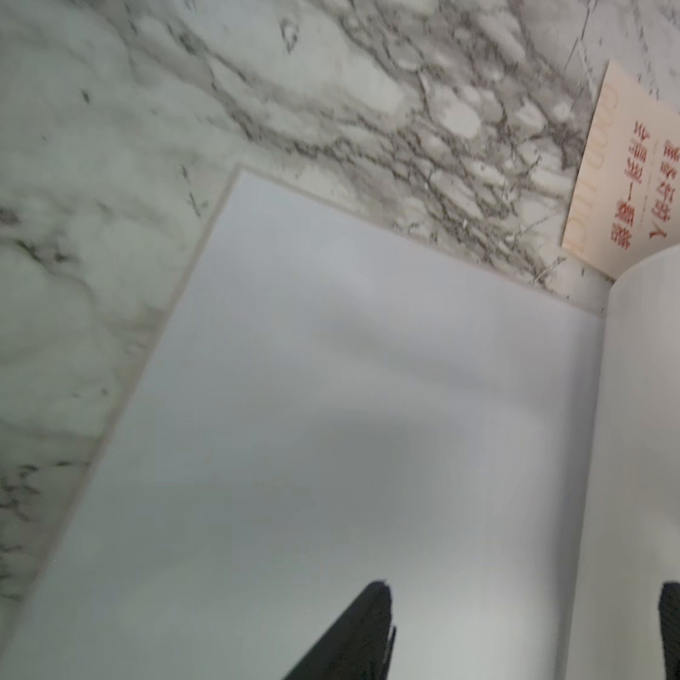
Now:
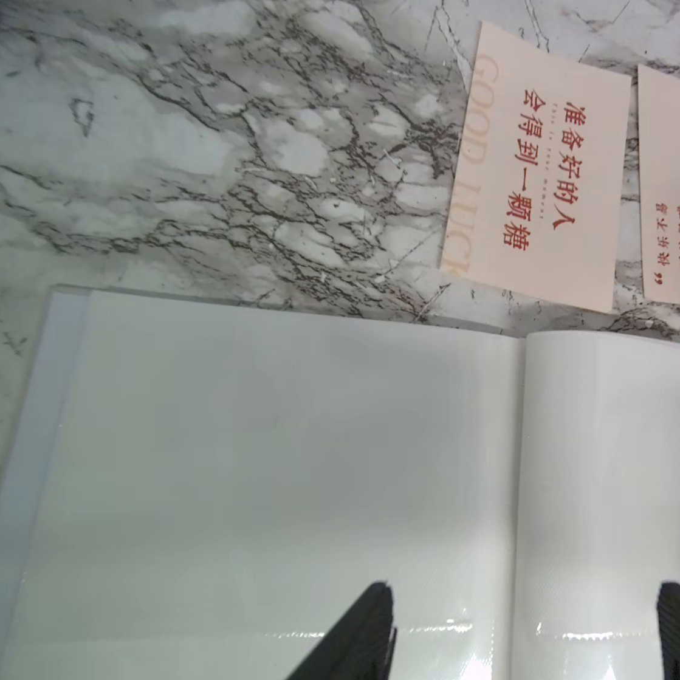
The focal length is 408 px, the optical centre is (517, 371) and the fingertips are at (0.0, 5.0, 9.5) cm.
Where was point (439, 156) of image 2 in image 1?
[568, 153]
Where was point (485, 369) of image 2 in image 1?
[581, 344]
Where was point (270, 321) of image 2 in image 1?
[410, 250]
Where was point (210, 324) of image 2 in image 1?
[360, 237]
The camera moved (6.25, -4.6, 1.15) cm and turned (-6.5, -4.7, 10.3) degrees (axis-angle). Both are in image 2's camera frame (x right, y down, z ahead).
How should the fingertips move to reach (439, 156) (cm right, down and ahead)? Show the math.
In image 1: (568, 153)
Lens distortion: small
Without the rotation = (568, 153) rotated by (6.5, 4.7, -10.3) degrees = (559, 77)
Parallax in x = 559 − 439 = 120 px
Pixels from centre = 559 − 517 = 42 px
Depth = (focal length × move right − pixels from centre × move ahead) / parallax = (408 × 6.25 − 42 × 1.15) / 120 = (2550 − 48.3) / 120 = 2501.7 / 120 = 20.8 cm
Right of the camera ≈ -4.0 cm
Down from the camera ≈ -10.3 cm
From the fingertips = (right, down, depth) − fingertips = (-4.0, -10.3, 20.8) − (0.0, 5.0, 9.5) = (-4.0, -15.3, 11.3) cm
Between the fingers? no
